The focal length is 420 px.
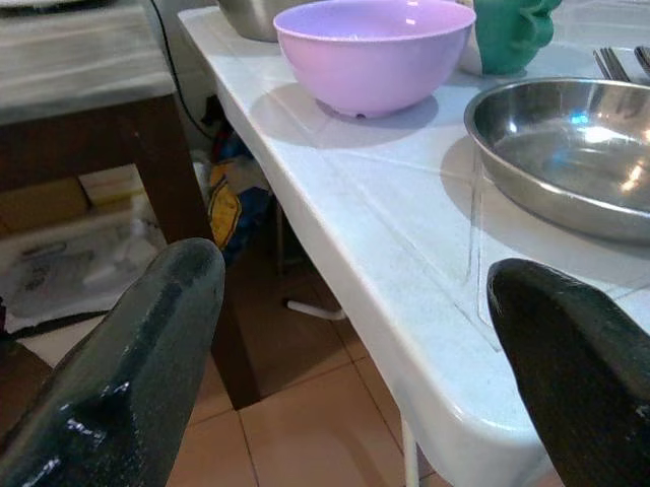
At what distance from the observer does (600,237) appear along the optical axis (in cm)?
19.8

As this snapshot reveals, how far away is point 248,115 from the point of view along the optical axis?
0.346 metres

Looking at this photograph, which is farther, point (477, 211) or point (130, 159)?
point (130, 159)

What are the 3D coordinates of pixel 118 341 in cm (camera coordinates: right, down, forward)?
(-3.2, 1.5, 6.1)

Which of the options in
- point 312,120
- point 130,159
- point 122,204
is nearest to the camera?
point 312,120

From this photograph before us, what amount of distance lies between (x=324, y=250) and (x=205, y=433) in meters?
0.800

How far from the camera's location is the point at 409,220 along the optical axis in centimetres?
22.1

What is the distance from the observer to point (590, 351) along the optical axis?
2.53 inches

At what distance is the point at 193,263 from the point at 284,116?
27.0 centimetres

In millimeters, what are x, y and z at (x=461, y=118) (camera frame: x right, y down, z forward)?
(99, -94, 309)

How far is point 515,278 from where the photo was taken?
0.089m

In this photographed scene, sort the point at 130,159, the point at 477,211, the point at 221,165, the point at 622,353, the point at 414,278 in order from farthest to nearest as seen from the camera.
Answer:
1. the point at 221,165
2. the point at 130,159
3. the point at 477,211
4. the point at 414,278
5. the point at 622,353

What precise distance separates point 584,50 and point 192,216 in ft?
1.620

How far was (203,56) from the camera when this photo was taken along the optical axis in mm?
492

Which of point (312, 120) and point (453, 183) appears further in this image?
point (312, 120)

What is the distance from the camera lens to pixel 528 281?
0.084 metres

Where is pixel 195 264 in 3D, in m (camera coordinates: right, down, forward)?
(-0.027, 0.004, 0.085)

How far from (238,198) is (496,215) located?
684mm

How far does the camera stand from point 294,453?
2.762 feet

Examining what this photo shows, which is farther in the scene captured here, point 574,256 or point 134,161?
point 134,161

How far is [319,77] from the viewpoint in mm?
291

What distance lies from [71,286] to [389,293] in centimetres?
86.0

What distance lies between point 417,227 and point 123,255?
33.16 inches
